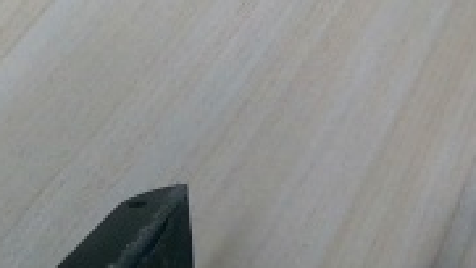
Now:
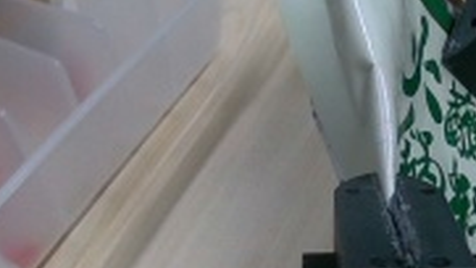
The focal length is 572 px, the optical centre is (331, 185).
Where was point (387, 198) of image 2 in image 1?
moved
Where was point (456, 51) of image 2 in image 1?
moved
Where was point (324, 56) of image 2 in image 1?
out of view
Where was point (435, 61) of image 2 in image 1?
moved
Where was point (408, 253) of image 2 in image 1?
on the gripper
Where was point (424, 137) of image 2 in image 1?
out of view
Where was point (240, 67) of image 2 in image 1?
out of view
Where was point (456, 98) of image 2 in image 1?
out of view
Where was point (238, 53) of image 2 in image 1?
out of view
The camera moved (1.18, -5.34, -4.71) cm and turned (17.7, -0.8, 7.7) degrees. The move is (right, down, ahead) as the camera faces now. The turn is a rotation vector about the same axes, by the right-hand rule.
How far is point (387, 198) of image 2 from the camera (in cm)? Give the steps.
Match in image 1: it moved, so can't triangulate
Depth ~ 10.1 cm
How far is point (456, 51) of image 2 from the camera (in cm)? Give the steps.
Match in image 1: it moved, so can't triangulate
Depth ~ 14.4 cm
